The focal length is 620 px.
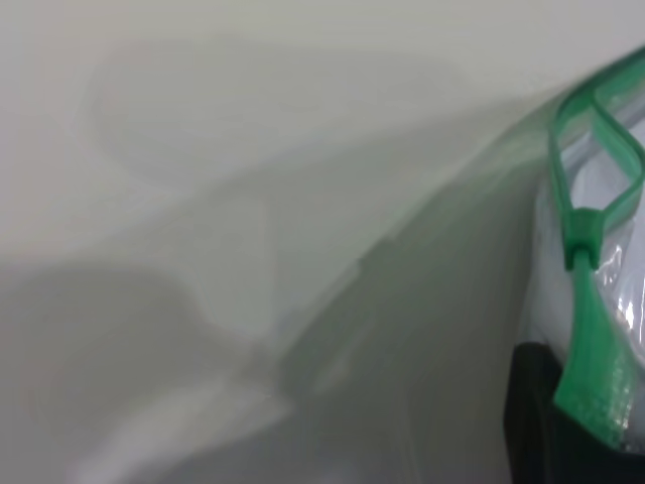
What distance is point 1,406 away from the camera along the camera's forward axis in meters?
0.11

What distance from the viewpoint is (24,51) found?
125mm

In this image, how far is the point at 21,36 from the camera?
0.411 feet

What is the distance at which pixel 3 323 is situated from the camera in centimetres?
11.6

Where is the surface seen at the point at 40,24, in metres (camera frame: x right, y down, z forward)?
(-0.059, -0.046, 0.128)

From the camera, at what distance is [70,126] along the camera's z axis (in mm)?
128

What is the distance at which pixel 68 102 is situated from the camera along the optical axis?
12.9 cm

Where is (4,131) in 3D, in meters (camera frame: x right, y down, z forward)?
(-0.063, -0.023, 0.121)

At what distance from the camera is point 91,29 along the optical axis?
0.439ft

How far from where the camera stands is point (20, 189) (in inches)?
4.77

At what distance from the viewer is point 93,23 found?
0.440 ft

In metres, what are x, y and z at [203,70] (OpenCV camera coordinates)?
(-0.030, -0.043, 0.148)
